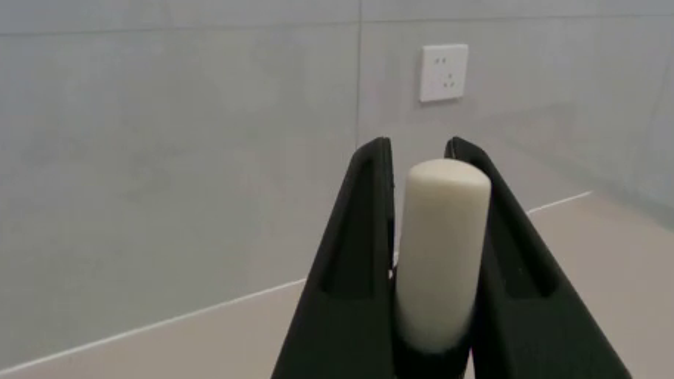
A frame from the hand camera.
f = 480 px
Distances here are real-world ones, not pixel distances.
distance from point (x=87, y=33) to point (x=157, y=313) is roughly 36.3 cm
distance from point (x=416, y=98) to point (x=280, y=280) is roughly 34.1 cm
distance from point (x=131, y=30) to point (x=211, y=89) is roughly 10.1 cm
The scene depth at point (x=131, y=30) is 52.0 cm.
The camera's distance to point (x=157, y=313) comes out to 66.8 cm.
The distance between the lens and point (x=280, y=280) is 73.4 cm.
